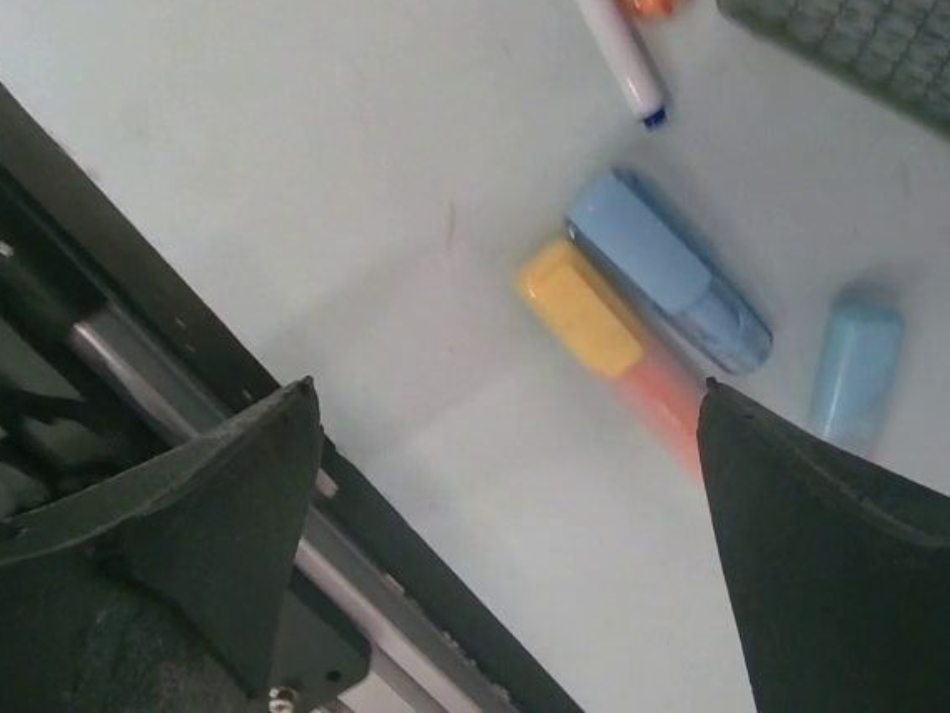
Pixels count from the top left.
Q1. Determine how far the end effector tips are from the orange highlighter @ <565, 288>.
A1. 7.9 cm

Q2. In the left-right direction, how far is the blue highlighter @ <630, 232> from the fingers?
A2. 3.7 cm to the right

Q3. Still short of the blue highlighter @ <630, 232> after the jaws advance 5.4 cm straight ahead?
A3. Yes

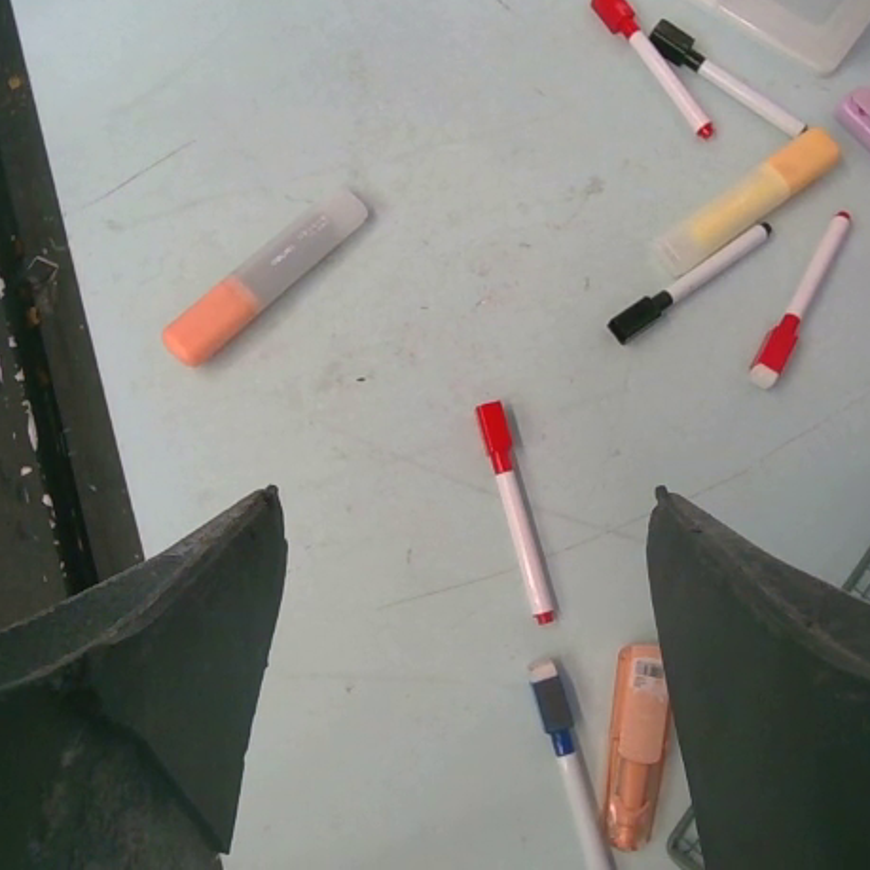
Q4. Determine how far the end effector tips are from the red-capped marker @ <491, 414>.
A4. 23.7 cm

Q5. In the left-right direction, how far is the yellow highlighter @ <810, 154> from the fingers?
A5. 18.1 cm to the right

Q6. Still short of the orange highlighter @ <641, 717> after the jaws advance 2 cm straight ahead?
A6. Yes

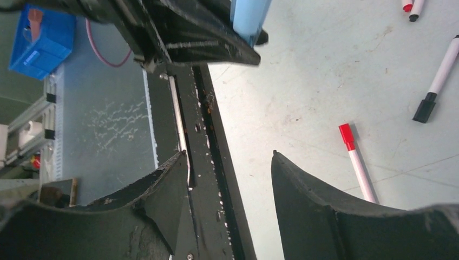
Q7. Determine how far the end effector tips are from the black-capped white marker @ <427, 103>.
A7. 24.8 cm

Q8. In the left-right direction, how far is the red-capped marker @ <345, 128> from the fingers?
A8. 14.4 cm to the right

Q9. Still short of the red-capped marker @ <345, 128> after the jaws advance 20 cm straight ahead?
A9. No

